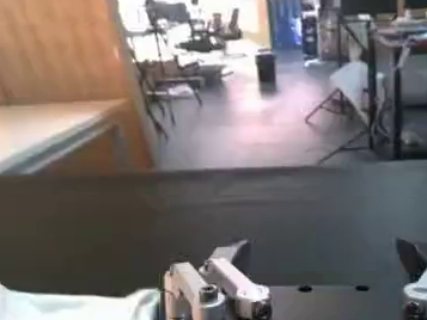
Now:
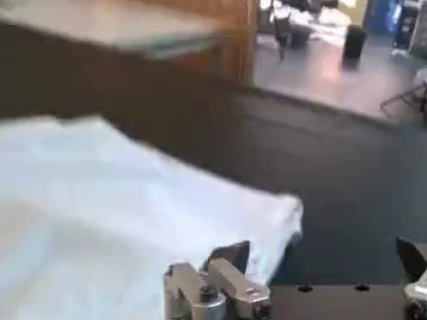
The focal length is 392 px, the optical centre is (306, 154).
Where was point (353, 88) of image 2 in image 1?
[276, 111]
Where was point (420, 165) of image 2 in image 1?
[287, 205]
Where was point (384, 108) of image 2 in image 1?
[309, 121]
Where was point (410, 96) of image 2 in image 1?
[330, 102]
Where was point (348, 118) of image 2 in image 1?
[226, 176]
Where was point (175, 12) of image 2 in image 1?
[59, 106]
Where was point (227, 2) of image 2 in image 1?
[111, 78]
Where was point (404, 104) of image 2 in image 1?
[326, 112]
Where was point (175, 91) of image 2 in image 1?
[55, 204]
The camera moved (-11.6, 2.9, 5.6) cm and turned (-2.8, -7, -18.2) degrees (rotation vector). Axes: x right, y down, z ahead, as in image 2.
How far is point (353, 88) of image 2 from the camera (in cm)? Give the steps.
In image 1: (276, 111)
Lens distortion: small
Corrected for the turn = (276, 111) rotated by (2.8, 7, 18.2) degrees = (341, 92)
Disparity in x = 341 - 353 = -12 px
Pixels from centre = 341 - 306 = 35 px
Depth = (focal length · move right - pixels from centre · move ahead) / disparity = (392 · (-11.6) - 35 · 5.6) / (-12) = (-4547.2 - 196) / (-12) = -4743.2 / (-12) = 395.3 cm
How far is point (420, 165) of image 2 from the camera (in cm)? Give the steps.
In image 1: (287, 205)
Lens distortion: small
Corrected for the turn = (287, 205) rotated by (2.8, 7, 18.2) degrees = (322, 185)
Disparity in x = 322 - 420 = -98 px
Pixels from centre = 322 - 306 = 16 px
Depth = (focal length · move right - pixels from centre · move ahead) / disparity = (392 · (-11.6) - 16 · 5.6) / (-98) = (-4547.2 - 89.6) / (-98) = -4636.8 / (-98) = 47.3 cm
